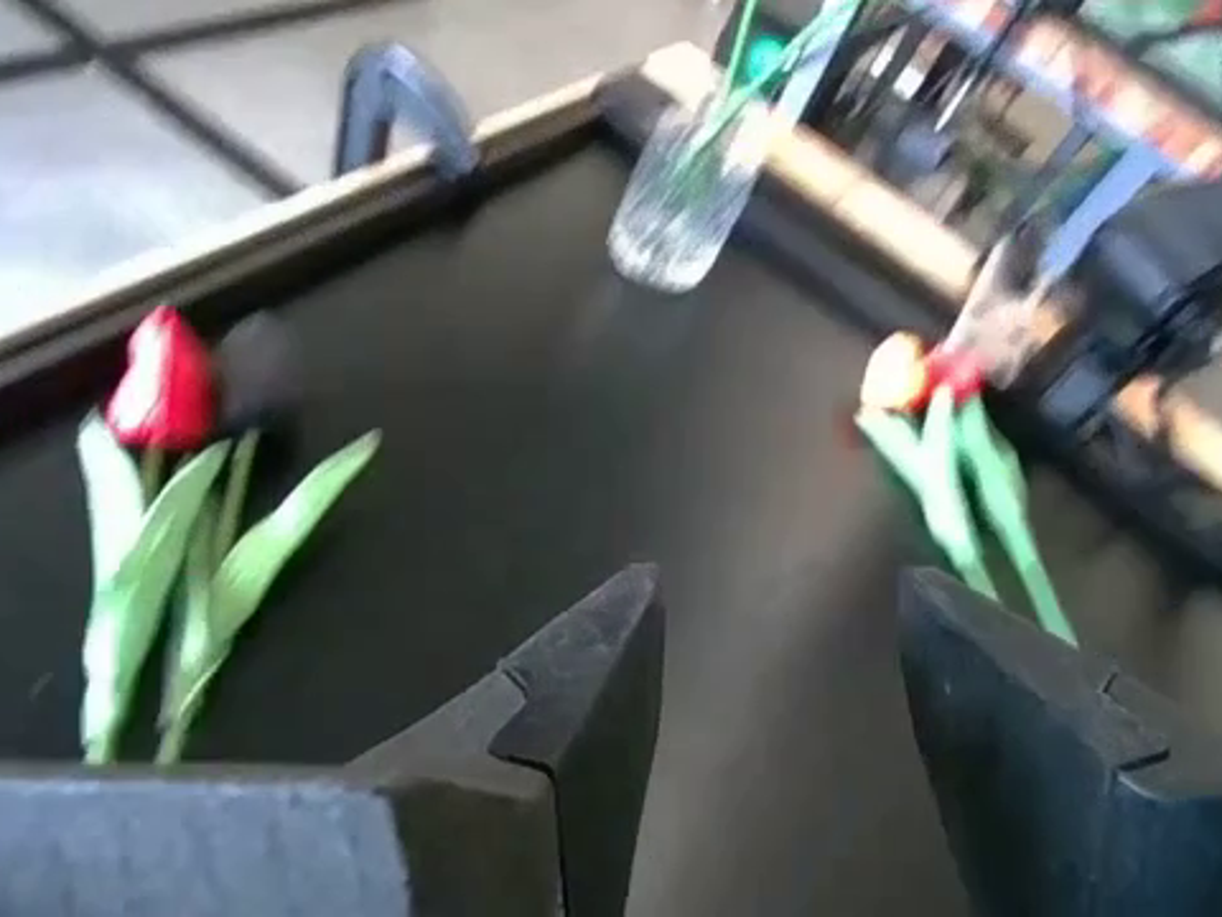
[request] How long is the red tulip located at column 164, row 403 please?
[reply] Around 4.4 cm
